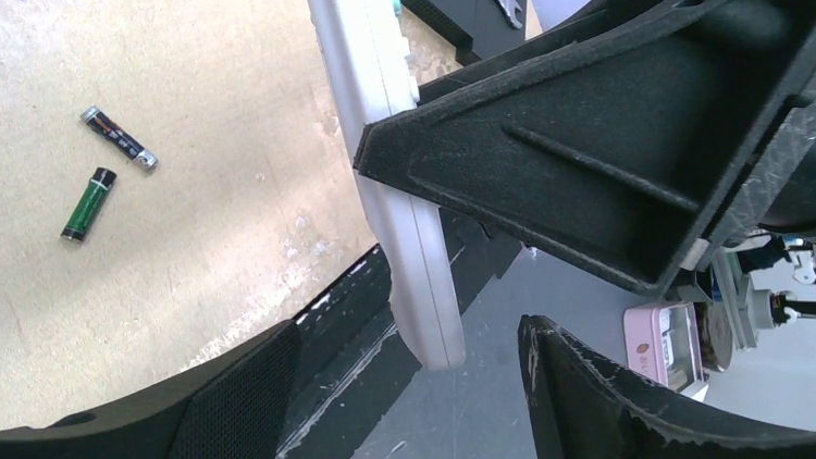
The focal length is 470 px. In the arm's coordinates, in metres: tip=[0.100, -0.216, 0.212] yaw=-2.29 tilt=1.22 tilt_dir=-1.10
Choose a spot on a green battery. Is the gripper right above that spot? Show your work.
Green battery: at (88, 208)
Going straight down, the gripper lands at: (415, 322)
Offset right in the picture ~ -0.060 m
Offset up in the picture ~ 0.066 m
Picture right, in the arm's axes = (cos(yaw), sin(yaw)) = (cos(-2.29), sin(-2.29)) = (-0.659, -0.752)
Picture up, in the arm's axes = (-sin(yaw), cos(yaw)) = (0.752, -0.659)
Move = offset right * picture right + offset up * picture up = -0.060 * (-0.659, -0.752) + 0.066 * (0.752, -0.659) = (0.089, 0.002) m
New position = tip + move = (0.100, -0.216) + (0.089, 0.002) = (0.189, -0.214) m
Length of the move = sqrt(0.089**2 + 0.002**2) = 0.089 m
Lined up (within 0.02 m)? 0.089 >= 0.02, so no
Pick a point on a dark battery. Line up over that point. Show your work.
Dark battery: at (95, 119)
Going straight down, the gripper lands at: (415, 322)
Offset right in the picture ~ -0.064 m
Offset up in the picture ~ 0.115 m
Picture right, in the arm's axes = (cos(yaw), sin(yaw)) = (cos(-2.29), sin(-2.29)) = (-0.659, -0.752)
Picture up, in the arm's axes = (-sin(yaw), cos(yaw)) = (0.752, -0.659)
Move = offset right * picture right + offset up * picture up = -0.064 * (-0.659, -0.752) + 0.115 * (0.752, -0.659) = (0.129, -0.028) m
New position = tip + move = (0.100, -0.216) + (0.129, -0.028) = (0.229, -0.244) m
Length of the move = sqrt(0.129**2 + (-0.028)**2) = 0.132 m
Lined up to begin with (within 0.02 m)? 0.132 >= 0.02, so no
